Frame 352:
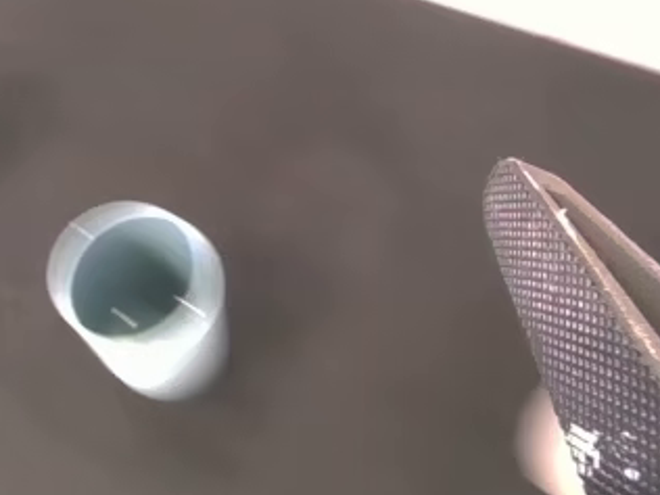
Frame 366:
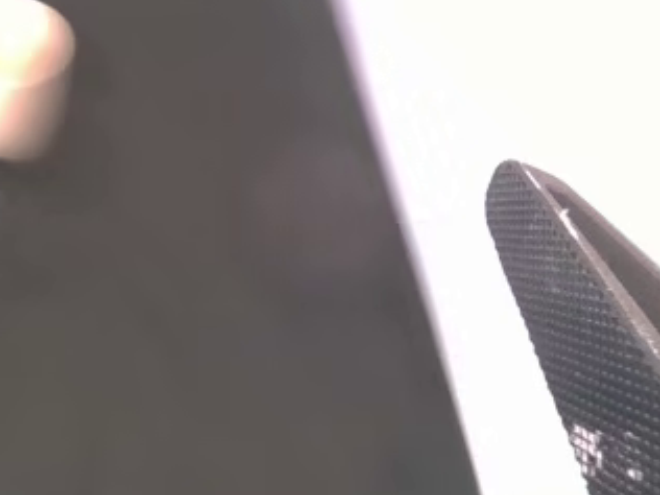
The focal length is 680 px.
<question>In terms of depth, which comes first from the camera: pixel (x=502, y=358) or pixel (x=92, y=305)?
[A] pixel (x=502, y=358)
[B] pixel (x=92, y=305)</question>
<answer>B</answer>
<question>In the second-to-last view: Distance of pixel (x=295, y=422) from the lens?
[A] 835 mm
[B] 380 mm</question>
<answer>B</answer>
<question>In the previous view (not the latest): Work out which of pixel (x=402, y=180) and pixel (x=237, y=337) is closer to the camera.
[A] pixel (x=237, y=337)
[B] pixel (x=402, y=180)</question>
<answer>A</answer>
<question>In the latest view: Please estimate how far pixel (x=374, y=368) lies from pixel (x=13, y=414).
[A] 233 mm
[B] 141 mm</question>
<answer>A</answer>
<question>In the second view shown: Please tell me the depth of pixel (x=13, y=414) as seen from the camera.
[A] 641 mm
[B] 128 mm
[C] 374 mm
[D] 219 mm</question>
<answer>C</answer>
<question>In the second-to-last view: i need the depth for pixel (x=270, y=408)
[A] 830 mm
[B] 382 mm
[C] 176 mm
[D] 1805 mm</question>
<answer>B</answer>
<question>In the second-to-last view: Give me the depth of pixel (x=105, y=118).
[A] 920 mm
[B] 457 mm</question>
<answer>B</answer>
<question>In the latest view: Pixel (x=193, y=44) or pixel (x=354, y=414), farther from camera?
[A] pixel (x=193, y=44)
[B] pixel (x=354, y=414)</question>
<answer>A</answer>
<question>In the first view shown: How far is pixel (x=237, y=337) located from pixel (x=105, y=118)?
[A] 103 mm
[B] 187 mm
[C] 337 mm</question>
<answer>B</answer>
